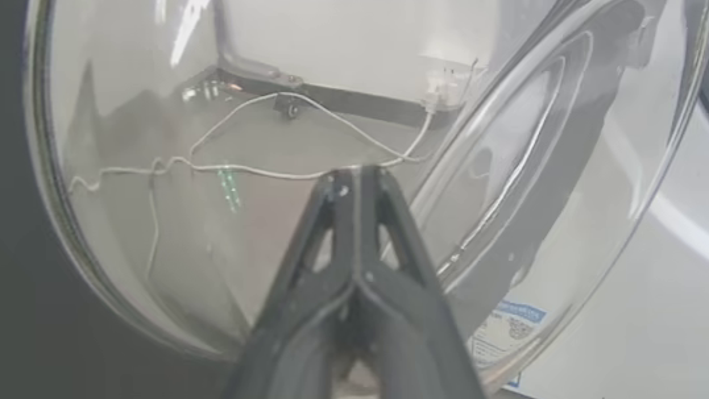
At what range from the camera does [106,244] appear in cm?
21.7

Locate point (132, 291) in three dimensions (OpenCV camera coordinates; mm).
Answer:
(-77, 32, 230)

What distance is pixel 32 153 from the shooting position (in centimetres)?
19.0

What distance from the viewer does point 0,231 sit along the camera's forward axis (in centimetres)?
19.3

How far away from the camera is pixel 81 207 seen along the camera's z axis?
0.207 meters

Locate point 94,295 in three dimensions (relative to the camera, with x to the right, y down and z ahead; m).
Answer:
(-0.088, 0.032, 0.223)

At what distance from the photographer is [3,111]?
7.08 inches

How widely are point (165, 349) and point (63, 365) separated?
0.036 metres

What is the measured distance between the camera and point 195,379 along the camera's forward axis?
26.5cm

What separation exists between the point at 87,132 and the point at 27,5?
0.134 ft

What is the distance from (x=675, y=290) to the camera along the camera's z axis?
567 millimetres

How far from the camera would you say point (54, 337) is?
21.9cm

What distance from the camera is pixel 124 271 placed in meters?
0.225

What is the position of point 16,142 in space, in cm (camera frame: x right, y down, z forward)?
(-9.7, -1.6, 18.6)
